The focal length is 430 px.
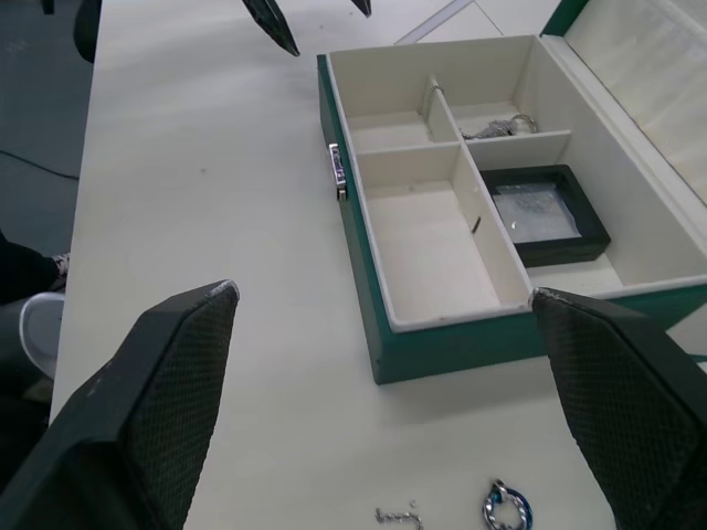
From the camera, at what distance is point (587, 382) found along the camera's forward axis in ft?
0.267

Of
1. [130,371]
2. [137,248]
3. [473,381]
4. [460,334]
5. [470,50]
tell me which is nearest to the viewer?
[130,371]

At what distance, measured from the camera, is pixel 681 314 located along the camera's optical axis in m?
0.223

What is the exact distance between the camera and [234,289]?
0.322ft

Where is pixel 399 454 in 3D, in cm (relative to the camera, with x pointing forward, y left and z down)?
(21.6, -2.4, 9.5)

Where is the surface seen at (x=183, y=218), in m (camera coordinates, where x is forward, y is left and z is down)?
(0.297, 0.116, -0.032)

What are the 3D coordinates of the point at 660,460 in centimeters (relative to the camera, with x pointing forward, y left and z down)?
(6.3, -4.6, 2.9)

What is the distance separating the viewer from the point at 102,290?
264 mm

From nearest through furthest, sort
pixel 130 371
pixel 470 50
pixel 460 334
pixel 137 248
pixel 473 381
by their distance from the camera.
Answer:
pixel 130 371
pixel 460 334
pixel 473 381
pixel 137 248
pixel 470 50

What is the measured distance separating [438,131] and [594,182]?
11.4cm

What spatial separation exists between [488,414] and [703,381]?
0.177 meters

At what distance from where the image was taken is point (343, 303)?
26.2cm

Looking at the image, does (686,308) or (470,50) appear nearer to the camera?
(686,308)

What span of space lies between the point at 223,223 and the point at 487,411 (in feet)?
0.662

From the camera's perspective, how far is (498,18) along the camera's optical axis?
0.452 metres

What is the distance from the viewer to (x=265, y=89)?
1.236ft

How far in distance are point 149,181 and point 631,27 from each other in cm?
34.3

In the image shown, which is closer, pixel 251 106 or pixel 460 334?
pixel 460 334

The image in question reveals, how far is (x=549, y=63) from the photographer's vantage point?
12.20 inches

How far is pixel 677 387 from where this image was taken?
0.062 metres

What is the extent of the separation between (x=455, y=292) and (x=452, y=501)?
112mm

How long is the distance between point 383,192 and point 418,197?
0.024m

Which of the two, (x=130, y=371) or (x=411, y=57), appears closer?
(x=130, y=371)
